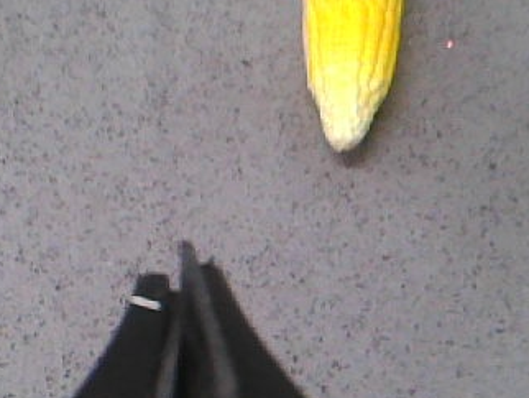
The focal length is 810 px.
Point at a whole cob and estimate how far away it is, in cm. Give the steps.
Pixel: (355, 4)
Opposite edges: (303, 11), (403, 11)
Span in the image = 403 − 303 = 100 px
Physical span ≈ 4.8 cm
Depth = focal length × physical span ÷ span in the image = 810 × 4.8 ÷ 100 = 38.9 cm
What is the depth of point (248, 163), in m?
0.375
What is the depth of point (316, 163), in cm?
37.5
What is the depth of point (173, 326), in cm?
9.5
